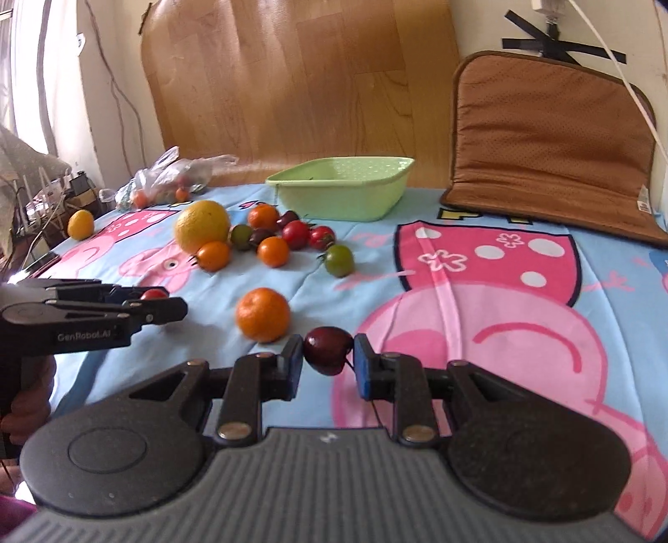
ok so the dark red cherry located at <328, 348> and the yellow fruit located at <80, 224>, which one is further away from the camera in this shot
Reply in plain English. The yellow fruit is the farther one.
Estimate the dark red cherry located at <328, 348>'s real width, not how big it looks in the image. [cm] A rough figure will do. Reply in plain English. Around 2 centimeters across.
